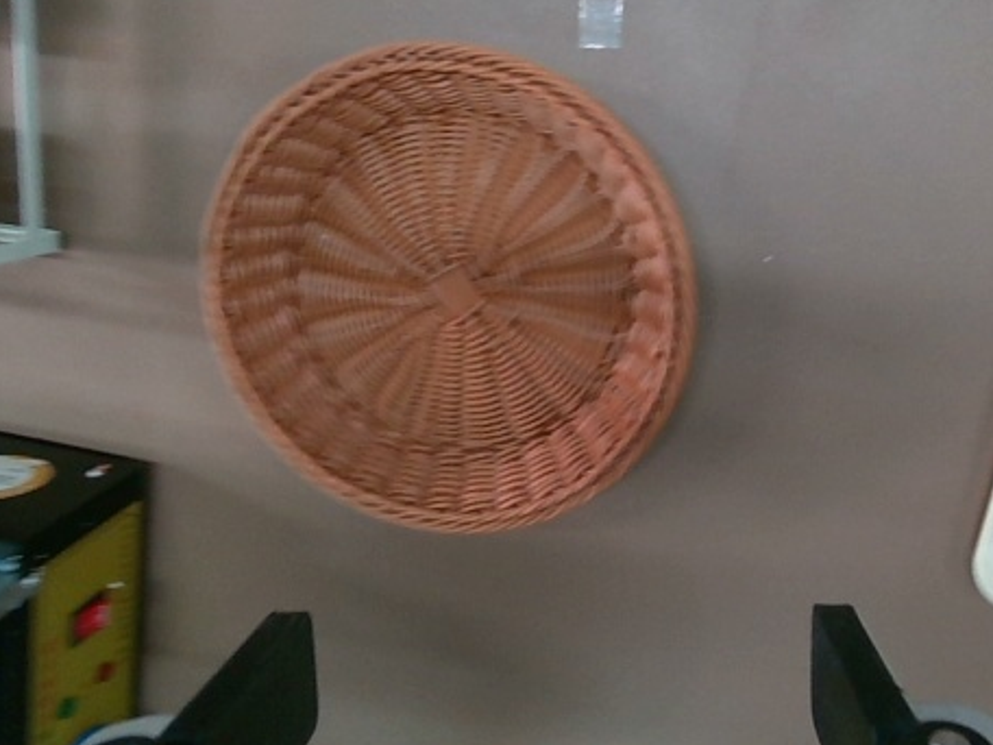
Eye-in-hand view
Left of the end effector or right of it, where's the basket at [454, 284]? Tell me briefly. Left.
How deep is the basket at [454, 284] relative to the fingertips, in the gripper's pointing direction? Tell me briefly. 37.6 centimetres in the pointing direction.
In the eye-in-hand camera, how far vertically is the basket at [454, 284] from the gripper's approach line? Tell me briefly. You need 0.7 centimetres up.
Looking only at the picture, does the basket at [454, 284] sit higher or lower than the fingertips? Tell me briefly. In the picture, the basket at [454, 284] appears higher than the fingertips.
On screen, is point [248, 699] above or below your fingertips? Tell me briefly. Point [248, 699] appears below the fingertips in the 2D image.
